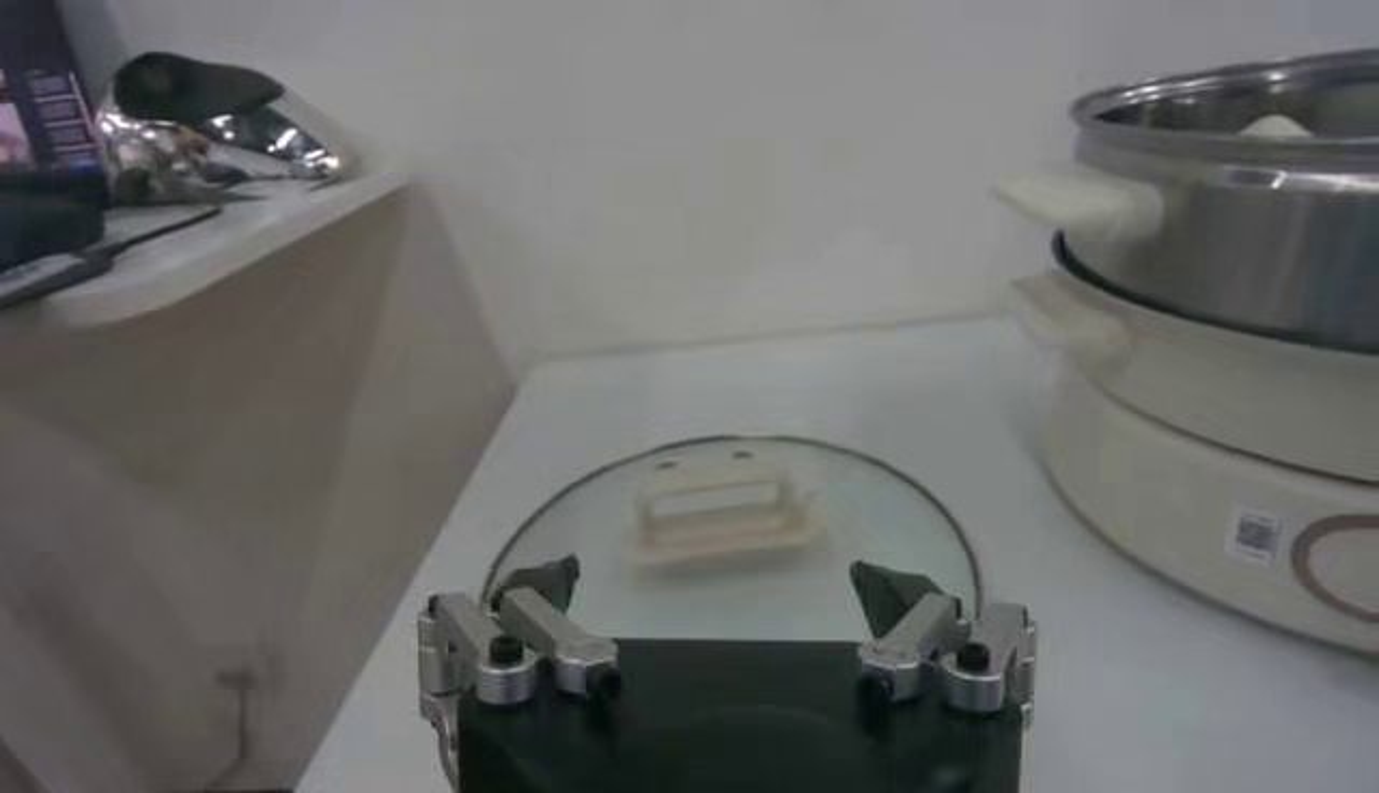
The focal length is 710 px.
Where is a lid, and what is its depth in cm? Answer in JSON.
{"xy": [716, 529], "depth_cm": 39.0}
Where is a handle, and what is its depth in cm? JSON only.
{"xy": [1069, 326], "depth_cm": 33.9}
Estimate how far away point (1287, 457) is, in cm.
28.7
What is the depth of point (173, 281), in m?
0.36
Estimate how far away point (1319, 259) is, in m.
0.25
